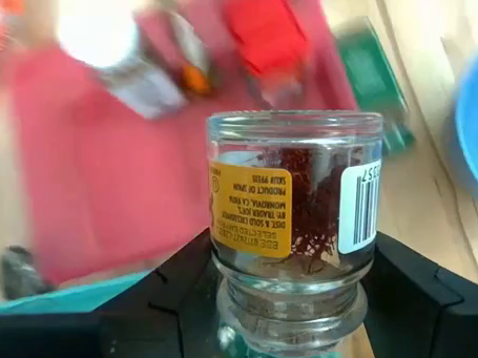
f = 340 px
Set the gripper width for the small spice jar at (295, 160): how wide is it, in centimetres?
3.8

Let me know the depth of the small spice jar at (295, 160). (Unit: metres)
0.068

